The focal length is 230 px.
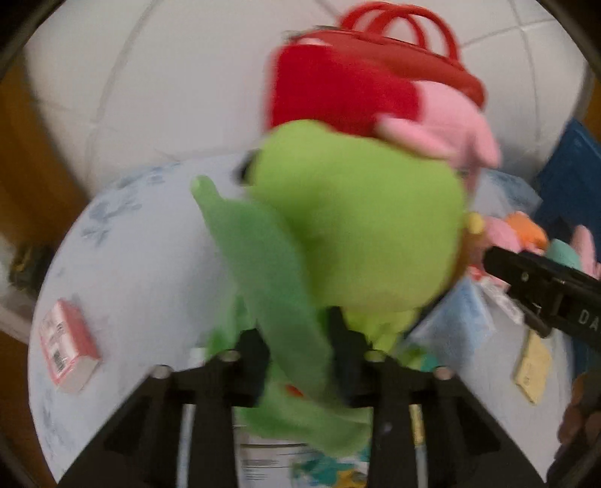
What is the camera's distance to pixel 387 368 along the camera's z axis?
71 mm

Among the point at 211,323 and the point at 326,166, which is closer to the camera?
the point at 326,166

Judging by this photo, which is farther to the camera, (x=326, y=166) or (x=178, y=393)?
(x=326, y=166)

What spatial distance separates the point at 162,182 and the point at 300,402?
1.375 ft

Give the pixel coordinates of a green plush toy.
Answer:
[353, 225]

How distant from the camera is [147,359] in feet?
0.699

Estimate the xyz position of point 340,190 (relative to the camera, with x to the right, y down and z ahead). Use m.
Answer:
(0.018, -0.028, 0.098)

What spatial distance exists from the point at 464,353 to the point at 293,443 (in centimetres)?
21.2

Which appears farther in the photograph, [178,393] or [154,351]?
[154,351]

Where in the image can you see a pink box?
(68, 349)

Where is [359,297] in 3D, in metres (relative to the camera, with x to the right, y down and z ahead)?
(0.030, 0.021, 0.110)

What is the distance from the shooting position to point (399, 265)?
99 millimetres

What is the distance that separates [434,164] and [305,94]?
3.74 inches

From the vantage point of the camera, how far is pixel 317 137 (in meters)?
0.108

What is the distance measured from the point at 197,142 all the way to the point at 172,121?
71mm

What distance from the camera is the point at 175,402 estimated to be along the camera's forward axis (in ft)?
0.194

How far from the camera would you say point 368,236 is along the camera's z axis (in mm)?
97

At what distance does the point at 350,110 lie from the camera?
12.8cm

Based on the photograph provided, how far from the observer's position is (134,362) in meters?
0.208
